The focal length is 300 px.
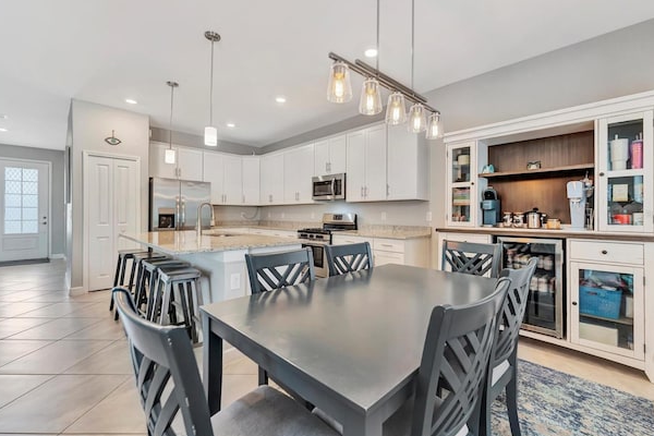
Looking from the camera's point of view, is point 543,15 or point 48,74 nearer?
point 543,15

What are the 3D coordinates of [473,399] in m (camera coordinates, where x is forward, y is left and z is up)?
(1.03, -0.50, -0.62)

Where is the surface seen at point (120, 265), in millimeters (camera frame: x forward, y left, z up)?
(3701, 2474, -568)

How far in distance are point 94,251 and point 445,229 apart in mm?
4817

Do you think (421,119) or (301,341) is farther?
(421,119)

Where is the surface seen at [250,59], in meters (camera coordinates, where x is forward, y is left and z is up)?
(3.12, 0.79, 1.64)

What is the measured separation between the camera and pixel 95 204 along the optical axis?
4.45 m

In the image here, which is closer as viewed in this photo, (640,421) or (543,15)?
(640,421)

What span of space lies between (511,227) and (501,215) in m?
0.30

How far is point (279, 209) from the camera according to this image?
653cm

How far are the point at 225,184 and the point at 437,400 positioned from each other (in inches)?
225

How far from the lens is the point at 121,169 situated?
15.3 ft

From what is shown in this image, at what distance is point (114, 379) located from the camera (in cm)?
220

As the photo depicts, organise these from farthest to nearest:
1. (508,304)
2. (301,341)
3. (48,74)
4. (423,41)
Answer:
(48,74)
(423,41)
(508,304)
(301,341)

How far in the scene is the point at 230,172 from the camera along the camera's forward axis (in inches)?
243

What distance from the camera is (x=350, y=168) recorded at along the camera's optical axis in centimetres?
454

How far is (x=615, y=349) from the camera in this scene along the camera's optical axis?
2236 millimetres

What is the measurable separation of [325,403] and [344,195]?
3909 millimetres

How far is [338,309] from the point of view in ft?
4.33

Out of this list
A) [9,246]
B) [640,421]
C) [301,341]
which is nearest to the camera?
[301,341]

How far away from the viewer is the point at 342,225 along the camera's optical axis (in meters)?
4.97

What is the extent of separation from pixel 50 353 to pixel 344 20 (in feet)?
12.1

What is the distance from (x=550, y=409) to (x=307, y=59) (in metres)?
3.46
